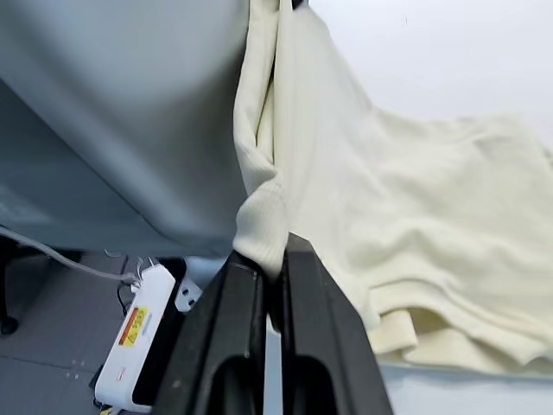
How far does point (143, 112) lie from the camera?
0.283 feet

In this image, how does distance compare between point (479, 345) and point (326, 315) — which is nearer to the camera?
point (326, 315)

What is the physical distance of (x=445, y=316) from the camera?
0.16 metres

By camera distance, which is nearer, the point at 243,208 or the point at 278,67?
the point at 243,208

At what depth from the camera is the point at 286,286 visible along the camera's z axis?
2.57 inches

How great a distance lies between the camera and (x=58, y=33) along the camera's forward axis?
62 millimetres

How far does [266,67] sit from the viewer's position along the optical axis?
11.0 centimetres

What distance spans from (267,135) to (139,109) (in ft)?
0.14

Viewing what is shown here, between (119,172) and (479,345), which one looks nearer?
(119,172)

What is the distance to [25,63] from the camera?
0.06 m

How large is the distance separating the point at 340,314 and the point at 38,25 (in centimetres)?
9.6

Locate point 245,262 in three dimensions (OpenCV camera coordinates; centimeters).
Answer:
(-0.8, 1.1, 7.1)

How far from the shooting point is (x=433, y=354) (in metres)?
0.16

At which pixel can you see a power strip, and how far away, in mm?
(135,338), 663 mm

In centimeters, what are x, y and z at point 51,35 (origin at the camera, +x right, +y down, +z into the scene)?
(-5.3, -4.4, 6.1)

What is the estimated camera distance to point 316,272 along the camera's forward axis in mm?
67

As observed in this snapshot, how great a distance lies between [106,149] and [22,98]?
0.02 metres
